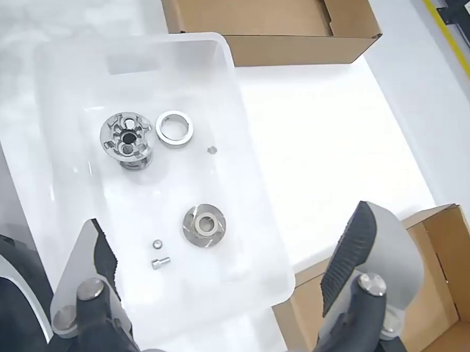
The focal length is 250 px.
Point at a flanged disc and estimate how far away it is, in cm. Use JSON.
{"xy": [205, 226], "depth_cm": 32.1}
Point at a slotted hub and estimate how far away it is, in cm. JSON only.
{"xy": [126, 141], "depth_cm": 27.7}
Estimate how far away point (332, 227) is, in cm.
36.7
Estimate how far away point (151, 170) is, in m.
0.319
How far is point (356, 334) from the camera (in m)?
0.064
